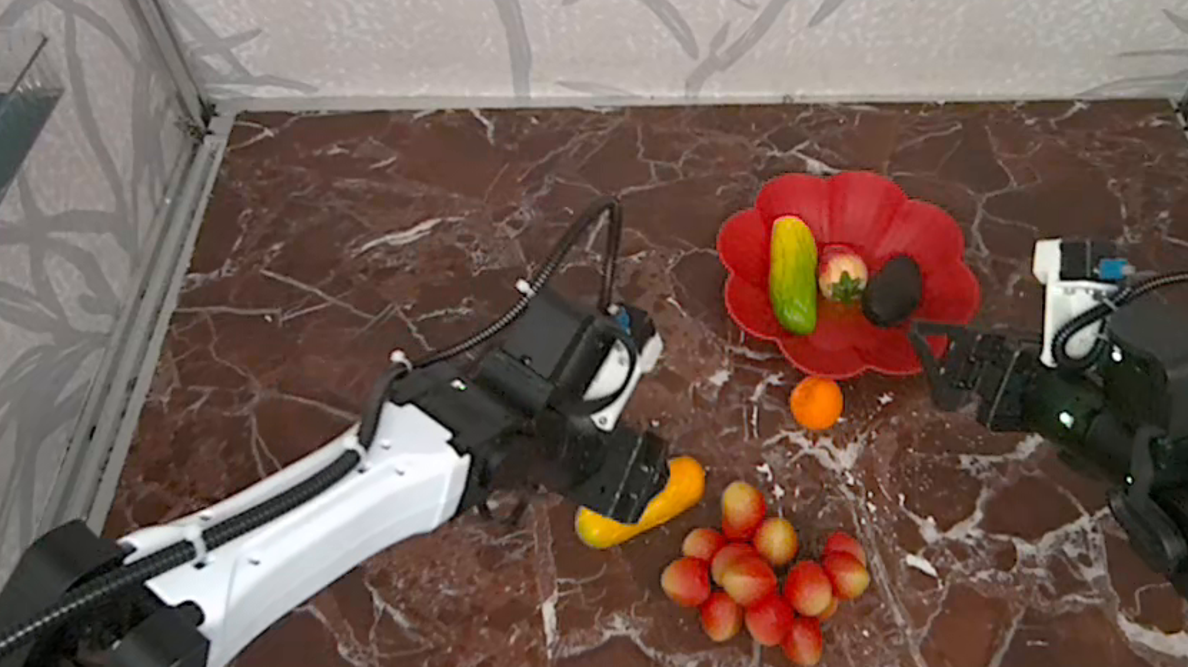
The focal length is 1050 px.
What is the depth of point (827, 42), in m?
1.225
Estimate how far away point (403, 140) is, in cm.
120.5
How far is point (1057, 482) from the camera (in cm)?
94.6
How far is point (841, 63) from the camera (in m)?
1.250
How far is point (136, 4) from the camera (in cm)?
110.9
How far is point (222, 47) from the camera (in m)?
1.212
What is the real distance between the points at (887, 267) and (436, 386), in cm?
56.6
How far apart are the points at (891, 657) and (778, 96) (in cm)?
66.1
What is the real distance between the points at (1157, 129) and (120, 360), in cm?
117.1
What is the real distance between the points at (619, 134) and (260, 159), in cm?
40.9
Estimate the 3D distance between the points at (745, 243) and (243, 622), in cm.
67.4
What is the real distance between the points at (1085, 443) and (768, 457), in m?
0.328
